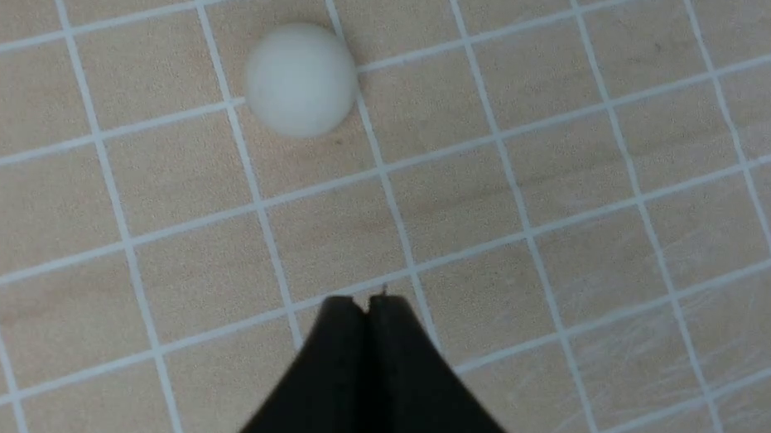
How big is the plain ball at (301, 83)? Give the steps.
Real size ≈ 4.0 cm
Edges: (301, 22), (301, 138)
Size in the image = 138 - 22 = 116 px
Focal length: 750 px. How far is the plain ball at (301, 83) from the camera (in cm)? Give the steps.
Depth = focal length × real size / size in the image = 750 × 4.0 / 116 = 25.9 cm
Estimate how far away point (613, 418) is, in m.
0.282
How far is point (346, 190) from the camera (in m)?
0.278
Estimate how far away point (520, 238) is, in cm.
28.6
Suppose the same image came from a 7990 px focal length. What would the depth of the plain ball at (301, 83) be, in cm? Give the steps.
Depth = focal length × real size / size in the image = 7990 × 4.0 / 116 = 275.5 cm
